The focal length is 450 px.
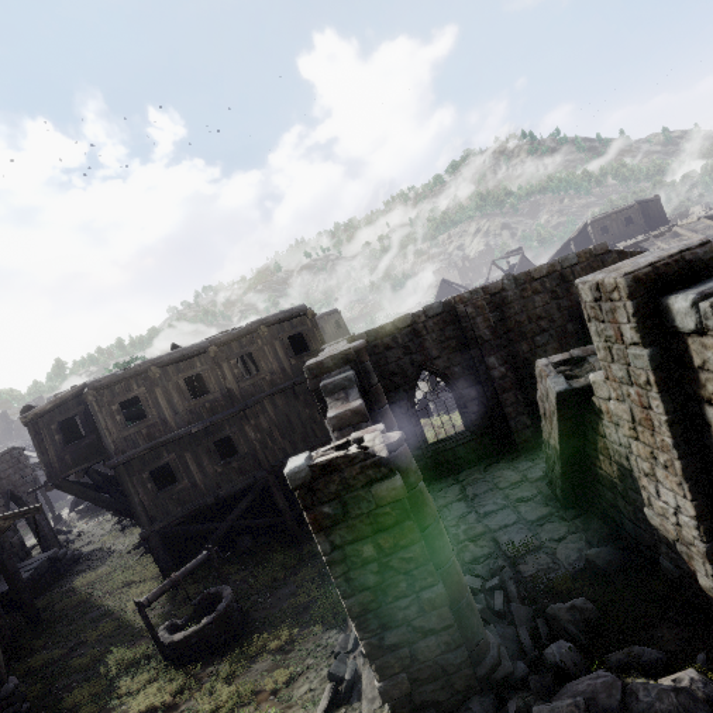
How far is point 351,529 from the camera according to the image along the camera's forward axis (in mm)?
5918

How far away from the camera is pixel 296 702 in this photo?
8.32 metres

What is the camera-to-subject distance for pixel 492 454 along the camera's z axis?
16.4 metres

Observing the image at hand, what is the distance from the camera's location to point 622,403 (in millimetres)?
6777

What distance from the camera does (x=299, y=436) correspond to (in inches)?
774

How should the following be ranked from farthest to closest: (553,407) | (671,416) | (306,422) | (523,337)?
(306,422), (523,337), (553,407), (671,416)

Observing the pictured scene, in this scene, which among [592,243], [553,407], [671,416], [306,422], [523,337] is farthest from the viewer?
[592,243]

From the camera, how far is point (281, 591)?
48.8 ft

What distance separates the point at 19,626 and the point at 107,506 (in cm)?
467

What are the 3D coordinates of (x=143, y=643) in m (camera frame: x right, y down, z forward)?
(-5.58, 7.58, 12.23)

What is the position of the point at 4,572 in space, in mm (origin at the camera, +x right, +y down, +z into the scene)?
(-11989, 7459, 16370)

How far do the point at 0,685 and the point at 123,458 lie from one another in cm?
761

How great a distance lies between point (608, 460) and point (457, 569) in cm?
441

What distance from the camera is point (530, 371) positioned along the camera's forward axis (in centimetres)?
1610

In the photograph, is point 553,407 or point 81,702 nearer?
point 553,407

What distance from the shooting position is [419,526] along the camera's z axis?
20.4ft

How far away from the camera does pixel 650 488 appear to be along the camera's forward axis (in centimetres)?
687

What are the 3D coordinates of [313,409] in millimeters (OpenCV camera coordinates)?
(-1834, 2366, 20050)

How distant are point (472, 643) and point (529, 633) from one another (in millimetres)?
2049

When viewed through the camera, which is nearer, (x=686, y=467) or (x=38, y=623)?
(x=686, y=467)

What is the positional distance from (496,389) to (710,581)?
9.60m

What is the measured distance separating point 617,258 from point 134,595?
70.2ft

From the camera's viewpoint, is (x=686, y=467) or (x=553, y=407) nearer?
(x=686, y=467)
